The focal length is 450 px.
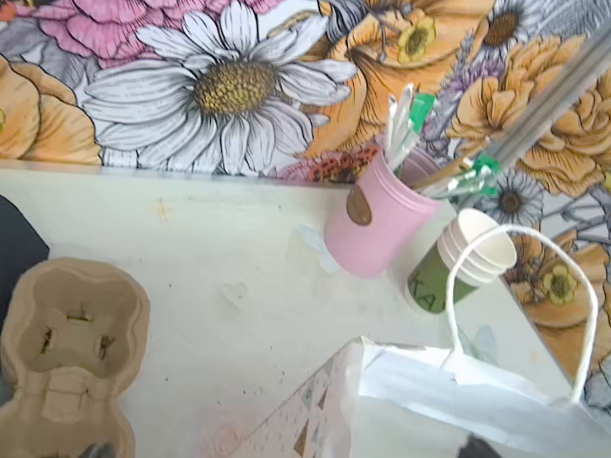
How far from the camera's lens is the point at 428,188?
0.538m

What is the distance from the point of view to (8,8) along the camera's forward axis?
401 millimetres

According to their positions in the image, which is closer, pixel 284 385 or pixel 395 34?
pixel 284 385

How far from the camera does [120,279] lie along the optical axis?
395 mm

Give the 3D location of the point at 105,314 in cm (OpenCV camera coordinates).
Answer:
(-18.4, 7.3, 40.7)

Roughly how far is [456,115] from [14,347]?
27.47 inches

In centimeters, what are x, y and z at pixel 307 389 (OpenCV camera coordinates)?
(0.0, 7.7, 23.4)

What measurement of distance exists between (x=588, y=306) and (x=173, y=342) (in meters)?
0.691

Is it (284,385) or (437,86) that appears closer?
(284,385)

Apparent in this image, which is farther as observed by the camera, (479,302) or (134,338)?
(479,302)

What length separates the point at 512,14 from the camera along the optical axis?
637 millimetres

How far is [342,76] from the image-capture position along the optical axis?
609 millimetres

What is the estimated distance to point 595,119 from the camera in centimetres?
76.4

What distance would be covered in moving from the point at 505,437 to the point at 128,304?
1.010ft

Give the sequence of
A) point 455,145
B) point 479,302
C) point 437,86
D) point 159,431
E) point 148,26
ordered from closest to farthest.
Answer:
point 159,431, point 148,26, point 437,86, point 479,302, point 455,145

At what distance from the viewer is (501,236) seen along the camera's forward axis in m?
0.600

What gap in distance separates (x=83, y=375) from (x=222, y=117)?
1.155 feet

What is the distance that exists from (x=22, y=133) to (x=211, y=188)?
23.0cm

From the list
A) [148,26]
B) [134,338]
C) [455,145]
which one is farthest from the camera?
[455,145]

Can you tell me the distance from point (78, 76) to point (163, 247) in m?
0.197

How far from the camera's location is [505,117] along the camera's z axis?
82.9cm

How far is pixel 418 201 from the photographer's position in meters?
0.546

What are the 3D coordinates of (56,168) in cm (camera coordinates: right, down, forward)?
(-30.4, -6.9, 53.4)
